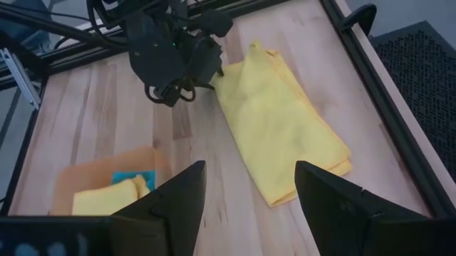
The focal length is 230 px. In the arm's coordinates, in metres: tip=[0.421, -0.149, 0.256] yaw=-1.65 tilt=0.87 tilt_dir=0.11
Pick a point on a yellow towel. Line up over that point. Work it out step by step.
Yellow towel: at (282, 134)
Going straight down, the gripper lands at: (275, 225)
Error right in the picture ≈ 0.025 m
Error up in the picture ≈ 0.144 m
Picture right, in the arm's axes = (cos(yaw), sin(yaw)) = (cos(-1.65), sin(-1.65)) = (-0.079, -0.997)
Picture up, in the arm's axes = (-sin(yaw), cos(yaw)) = (0.997, -0.079)
Move = error right * picture right + error up * picture up = 0.025 * (-0.079, -0.997) + 0.144 * (0.997, -0.079) = (0.142, -0.036) m
Goal = tip + move = (0.421, -0.149) + (0.142, -0.036) = (0.563, -0.185) m
Length of the move = sqrt(0.142^2 + (-0.036)^2) = 0.146 m
Lined up already (within 0.02 m)? 0.146 >= 0.02, so no
